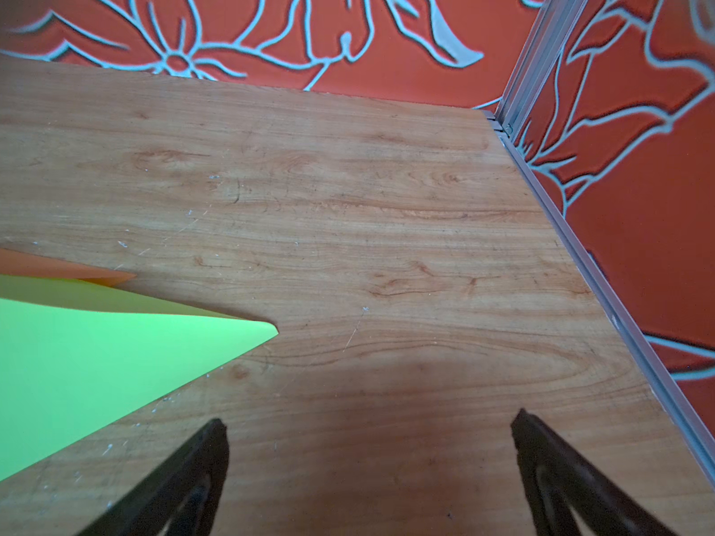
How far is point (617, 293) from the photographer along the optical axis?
0.30 m

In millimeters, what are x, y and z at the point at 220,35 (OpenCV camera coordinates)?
(-171, -272, 380)

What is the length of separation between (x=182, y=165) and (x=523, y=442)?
0.30 m

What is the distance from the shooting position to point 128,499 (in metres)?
0.07

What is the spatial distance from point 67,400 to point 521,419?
18.5 centimetres

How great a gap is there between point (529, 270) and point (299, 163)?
22.7cm

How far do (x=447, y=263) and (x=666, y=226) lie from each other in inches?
8.60

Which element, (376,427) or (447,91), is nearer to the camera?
(376,427)

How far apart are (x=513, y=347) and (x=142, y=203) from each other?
290mm

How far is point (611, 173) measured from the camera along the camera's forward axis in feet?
1.03

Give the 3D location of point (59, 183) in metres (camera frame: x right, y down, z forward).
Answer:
(-0.229, -0.061, 0.242)

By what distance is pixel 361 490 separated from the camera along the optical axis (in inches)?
5.74

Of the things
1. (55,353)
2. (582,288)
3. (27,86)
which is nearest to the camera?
(55,353)

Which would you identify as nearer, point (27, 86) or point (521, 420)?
point (521, 420)

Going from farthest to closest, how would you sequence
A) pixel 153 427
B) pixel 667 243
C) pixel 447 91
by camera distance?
pixel 447 91 > pixel 667 243 > pixel 153 427

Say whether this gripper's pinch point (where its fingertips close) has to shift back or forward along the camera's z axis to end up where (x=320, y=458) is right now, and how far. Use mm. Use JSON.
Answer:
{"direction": "forward", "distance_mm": 56}

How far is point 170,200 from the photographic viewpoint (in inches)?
9.60

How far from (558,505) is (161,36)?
0.53 m

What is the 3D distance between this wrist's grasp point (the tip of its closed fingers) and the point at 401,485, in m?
0.07

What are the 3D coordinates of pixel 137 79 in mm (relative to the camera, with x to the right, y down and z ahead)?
(-251, -202, 353)

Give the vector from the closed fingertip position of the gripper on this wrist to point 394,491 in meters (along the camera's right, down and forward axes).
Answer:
(0.013, 0.052, 0.051)

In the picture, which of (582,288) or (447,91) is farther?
(447,91)

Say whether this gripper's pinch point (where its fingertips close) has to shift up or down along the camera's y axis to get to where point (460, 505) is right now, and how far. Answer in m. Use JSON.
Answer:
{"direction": "down", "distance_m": 0.059}

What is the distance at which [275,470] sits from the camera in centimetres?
14.8

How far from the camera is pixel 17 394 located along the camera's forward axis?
0.13 m

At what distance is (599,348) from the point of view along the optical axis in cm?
20.7

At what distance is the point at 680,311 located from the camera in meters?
0.25
